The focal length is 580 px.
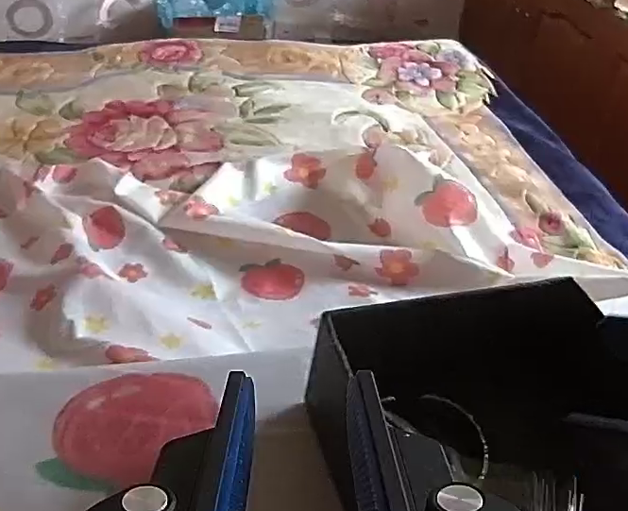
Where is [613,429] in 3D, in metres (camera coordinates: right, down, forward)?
(0.088, 0.051, 0.149)

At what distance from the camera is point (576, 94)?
1.615 m

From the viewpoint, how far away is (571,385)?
0.247m

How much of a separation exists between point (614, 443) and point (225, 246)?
616mm

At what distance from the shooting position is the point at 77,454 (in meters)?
0.211

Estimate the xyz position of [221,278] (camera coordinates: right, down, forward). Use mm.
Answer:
(-112, 28, 697)

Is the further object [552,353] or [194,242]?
[194,242]

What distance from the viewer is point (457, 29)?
7.019 feet

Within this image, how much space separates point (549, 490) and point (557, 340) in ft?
0.235

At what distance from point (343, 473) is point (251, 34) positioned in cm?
169.0

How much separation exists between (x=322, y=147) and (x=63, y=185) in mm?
433

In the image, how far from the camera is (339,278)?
2.323ft

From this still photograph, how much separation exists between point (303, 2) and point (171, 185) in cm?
133.7

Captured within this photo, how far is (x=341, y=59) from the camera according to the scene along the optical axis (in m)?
1.258

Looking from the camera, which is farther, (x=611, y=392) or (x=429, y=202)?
(x=429, y=202)

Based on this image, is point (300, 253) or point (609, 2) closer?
point (300, 253)

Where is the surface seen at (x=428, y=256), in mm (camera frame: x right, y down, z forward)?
(142, 1, 713)

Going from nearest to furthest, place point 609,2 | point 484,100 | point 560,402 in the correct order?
point 560,402 → point 484,100 → point 609,2

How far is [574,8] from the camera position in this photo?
61.31 inches

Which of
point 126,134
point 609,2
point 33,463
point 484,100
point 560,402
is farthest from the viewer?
point 609,2

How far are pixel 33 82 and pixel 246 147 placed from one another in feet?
1.596

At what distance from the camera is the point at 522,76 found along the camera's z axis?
1844 mm

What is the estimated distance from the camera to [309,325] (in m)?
0.636
